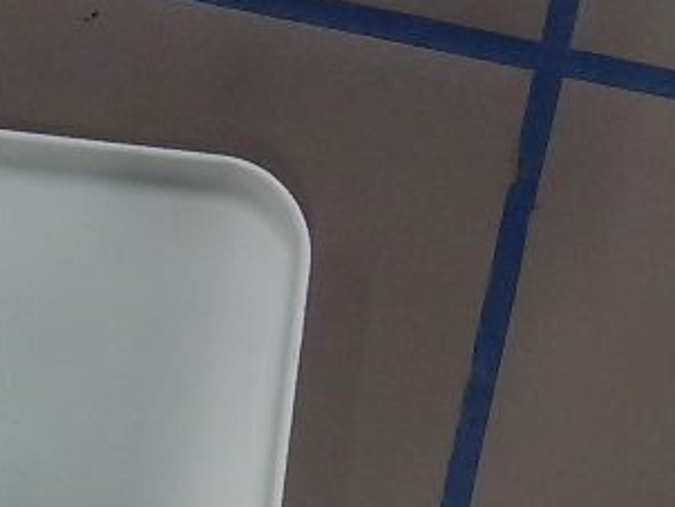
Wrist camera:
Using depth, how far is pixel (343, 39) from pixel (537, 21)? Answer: Best guess: 6.7 centimeters.
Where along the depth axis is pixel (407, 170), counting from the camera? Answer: Its depth is about 36.5 centimeters.
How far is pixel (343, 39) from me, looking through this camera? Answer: Maybe 36.6 centimeters.
